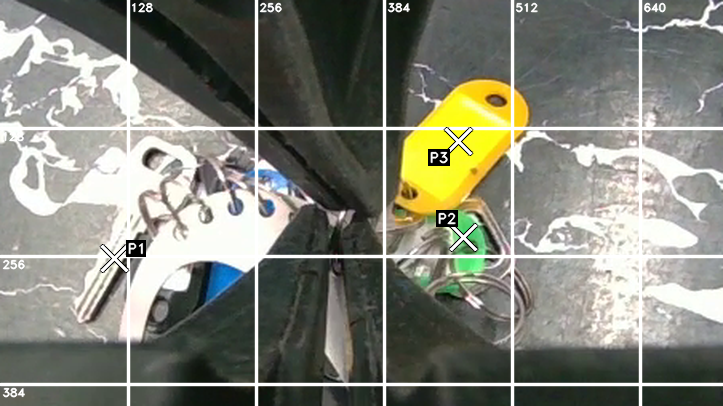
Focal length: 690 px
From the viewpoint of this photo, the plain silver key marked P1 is nineteen centimetres away.
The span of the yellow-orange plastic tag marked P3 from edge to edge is two centimetres.
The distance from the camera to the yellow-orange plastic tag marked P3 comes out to eighteen centimetres.
